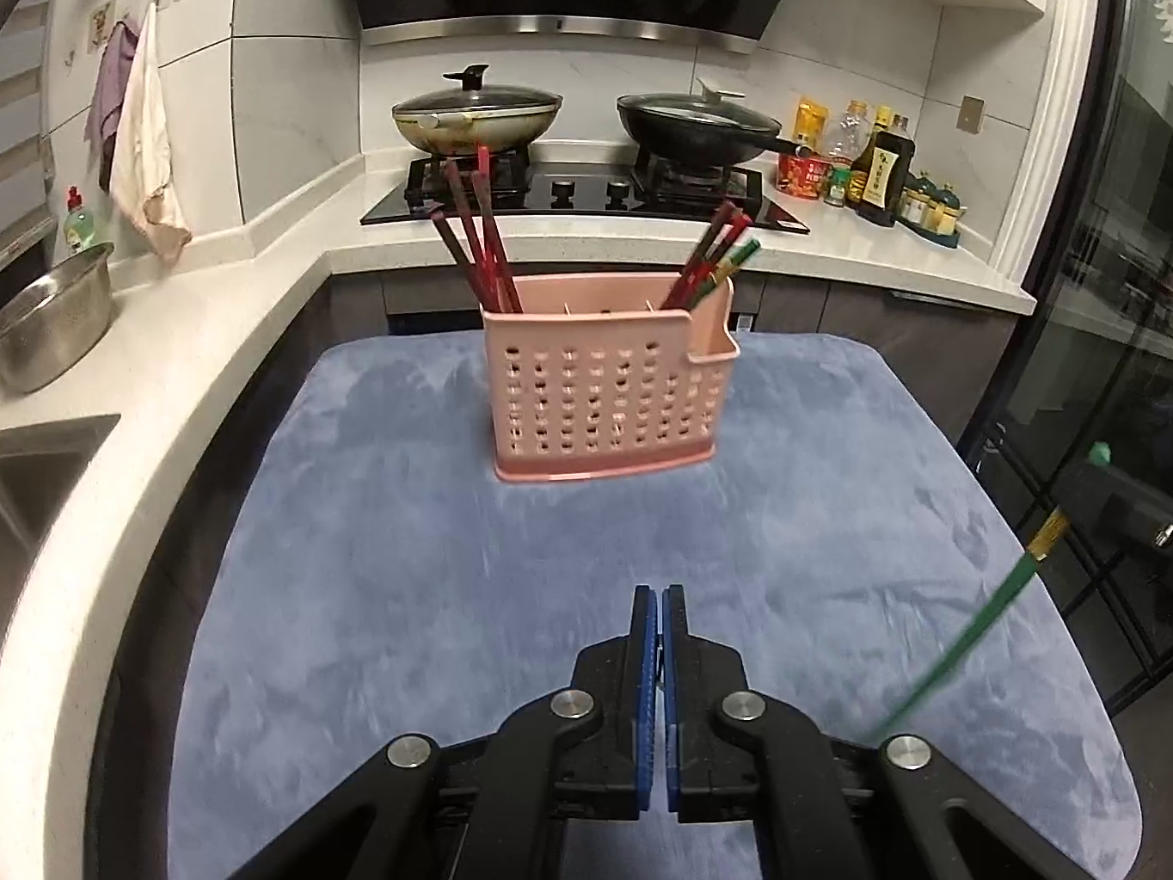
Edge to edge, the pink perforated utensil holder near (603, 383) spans 7 inches.
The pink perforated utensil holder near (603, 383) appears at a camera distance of 14 inches.
